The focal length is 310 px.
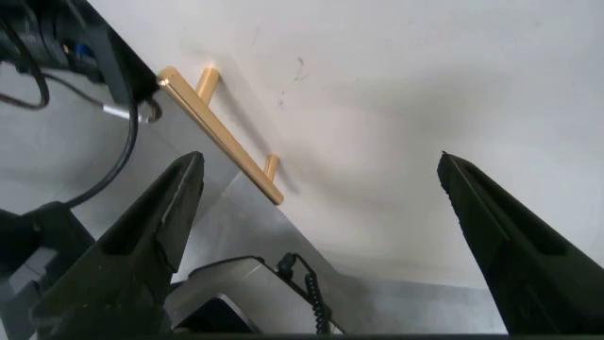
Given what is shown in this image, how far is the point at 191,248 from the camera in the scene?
951 mm

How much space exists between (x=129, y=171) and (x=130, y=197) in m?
0.076

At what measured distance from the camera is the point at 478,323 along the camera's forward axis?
627 millimetres

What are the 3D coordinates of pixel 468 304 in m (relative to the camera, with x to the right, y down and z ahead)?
(0.358, 0.290, 0.647)

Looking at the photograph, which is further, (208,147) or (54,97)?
(208,147)

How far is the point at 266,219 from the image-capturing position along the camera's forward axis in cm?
91.3

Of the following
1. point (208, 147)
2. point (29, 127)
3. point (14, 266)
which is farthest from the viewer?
point (208, 147)

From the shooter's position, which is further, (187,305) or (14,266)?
(187,305)

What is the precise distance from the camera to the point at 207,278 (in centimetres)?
62.2

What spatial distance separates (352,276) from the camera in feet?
2.483

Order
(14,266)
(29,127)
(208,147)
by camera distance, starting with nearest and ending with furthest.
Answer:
1. (14,266)
2. (29,127)
3. (208,147)

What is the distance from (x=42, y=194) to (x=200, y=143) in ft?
1.213

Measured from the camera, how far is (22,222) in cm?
43.1

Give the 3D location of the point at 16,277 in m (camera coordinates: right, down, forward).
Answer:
(-0.395, 0.151, 0.420)

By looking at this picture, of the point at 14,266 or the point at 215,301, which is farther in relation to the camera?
the point at 215,301

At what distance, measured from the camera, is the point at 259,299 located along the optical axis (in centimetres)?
57.7

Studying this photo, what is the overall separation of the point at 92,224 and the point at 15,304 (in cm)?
34.6

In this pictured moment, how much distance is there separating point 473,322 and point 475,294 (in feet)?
0.190

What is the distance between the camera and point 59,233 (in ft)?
1.500

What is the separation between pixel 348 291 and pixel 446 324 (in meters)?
0.219

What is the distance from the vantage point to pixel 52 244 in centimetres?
44.9

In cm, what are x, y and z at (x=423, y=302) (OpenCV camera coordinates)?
(27.2, 29.8, 67.5)

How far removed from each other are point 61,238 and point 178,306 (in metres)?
0.250
